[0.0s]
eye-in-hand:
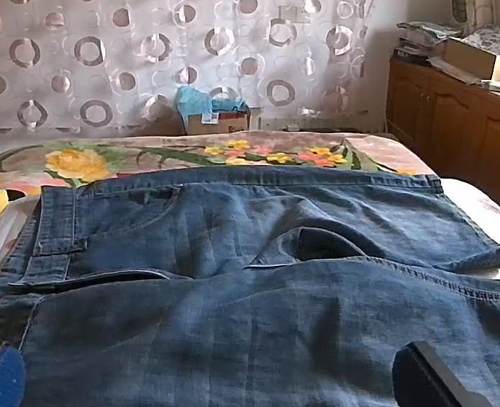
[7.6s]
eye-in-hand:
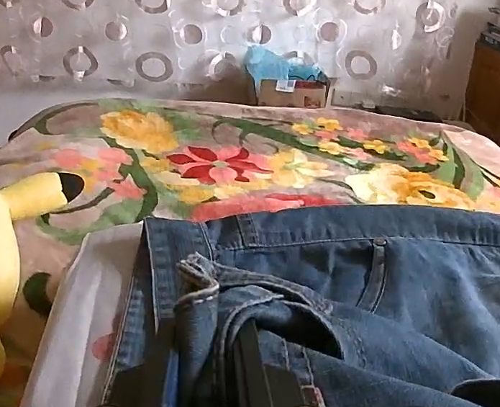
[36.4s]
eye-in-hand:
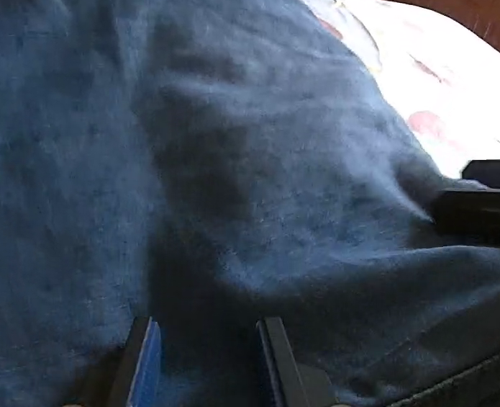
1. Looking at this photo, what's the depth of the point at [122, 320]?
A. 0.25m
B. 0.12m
B.
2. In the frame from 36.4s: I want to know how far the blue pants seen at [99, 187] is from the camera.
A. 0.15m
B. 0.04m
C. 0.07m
A.
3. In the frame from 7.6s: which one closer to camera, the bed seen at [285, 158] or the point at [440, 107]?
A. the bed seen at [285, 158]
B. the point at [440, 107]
A.
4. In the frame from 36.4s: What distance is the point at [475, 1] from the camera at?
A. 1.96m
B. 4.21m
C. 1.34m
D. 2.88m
C.
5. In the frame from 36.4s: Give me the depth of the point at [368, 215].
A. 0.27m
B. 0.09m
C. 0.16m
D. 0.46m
C.
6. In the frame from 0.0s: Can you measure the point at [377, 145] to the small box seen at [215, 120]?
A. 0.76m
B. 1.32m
A.
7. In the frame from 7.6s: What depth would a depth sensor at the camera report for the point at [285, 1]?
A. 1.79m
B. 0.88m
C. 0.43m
A.
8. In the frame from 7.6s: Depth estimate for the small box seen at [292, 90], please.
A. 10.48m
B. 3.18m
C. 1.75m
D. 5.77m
C.
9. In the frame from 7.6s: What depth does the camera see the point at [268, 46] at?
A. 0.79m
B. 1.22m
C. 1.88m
C.
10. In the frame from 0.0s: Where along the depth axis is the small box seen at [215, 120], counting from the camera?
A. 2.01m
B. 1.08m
A.
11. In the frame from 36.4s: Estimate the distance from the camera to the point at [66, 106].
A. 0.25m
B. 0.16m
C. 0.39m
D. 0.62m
B.
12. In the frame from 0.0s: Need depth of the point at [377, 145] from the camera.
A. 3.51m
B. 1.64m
B.
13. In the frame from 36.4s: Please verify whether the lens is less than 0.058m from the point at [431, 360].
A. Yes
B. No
B.
